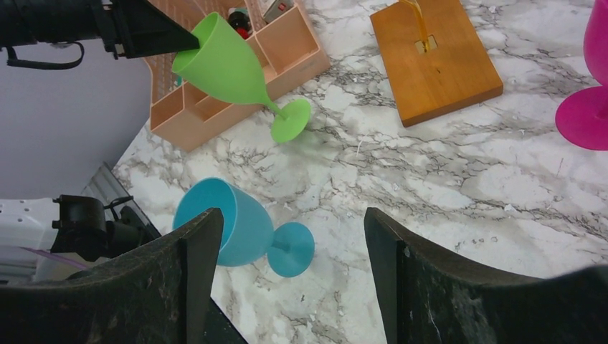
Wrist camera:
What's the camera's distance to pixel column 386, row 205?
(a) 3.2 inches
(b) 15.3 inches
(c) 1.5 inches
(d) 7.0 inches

(b) 15.3 inches

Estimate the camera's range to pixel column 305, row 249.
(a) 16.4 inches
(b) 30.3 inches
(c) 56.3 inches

(a) 16.4 inches

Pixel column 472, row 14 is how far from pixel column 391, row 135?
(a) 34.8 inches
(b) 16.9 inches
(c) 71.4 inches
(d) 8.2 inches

(d) 8.2 inches

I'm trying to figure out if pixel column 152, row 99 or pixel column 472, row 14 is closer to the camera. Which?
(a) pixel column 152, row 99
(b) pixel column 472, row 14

(b) pixel column 472, row 14

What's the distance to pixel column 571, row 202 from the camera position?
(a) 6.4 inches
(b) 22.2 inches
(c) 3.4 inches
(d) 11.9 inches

(d) 11.9 inches

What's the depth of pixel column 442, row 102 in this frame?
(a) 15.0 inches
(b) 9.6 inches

(a) 15.0 inches

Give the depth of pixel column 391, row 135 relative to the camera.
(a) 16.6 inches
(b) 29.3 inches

(a) 16.6 inches

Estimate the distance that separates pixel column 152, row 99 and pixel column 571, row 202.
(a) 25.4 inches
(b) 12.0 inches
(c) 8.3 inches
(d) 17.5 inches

(a) 25.4 inches

